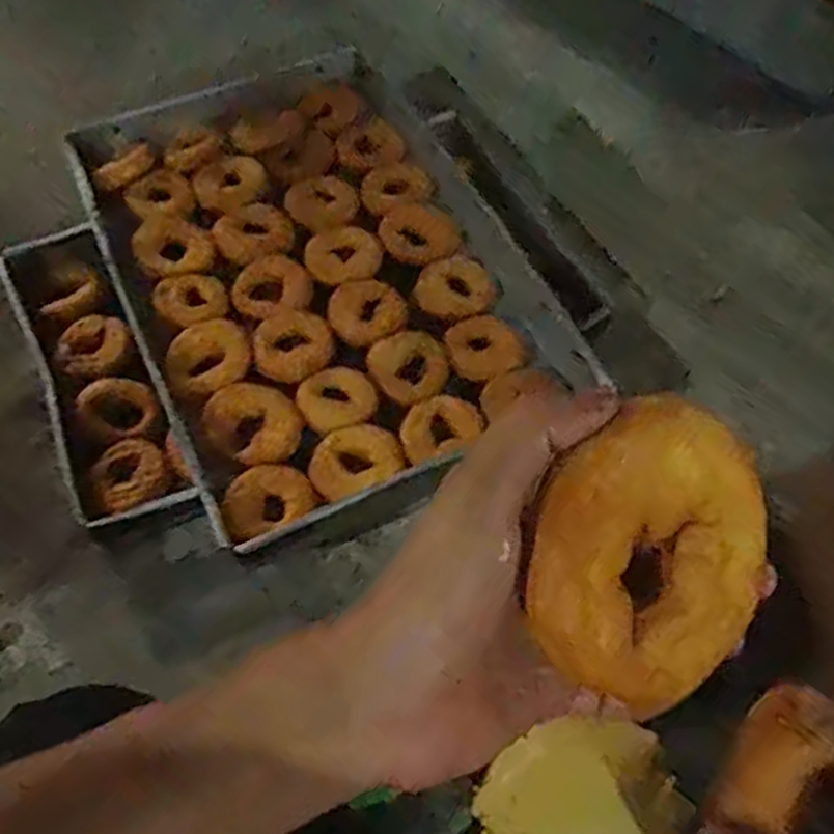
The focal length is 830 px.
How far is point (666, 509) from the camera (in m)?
0.265
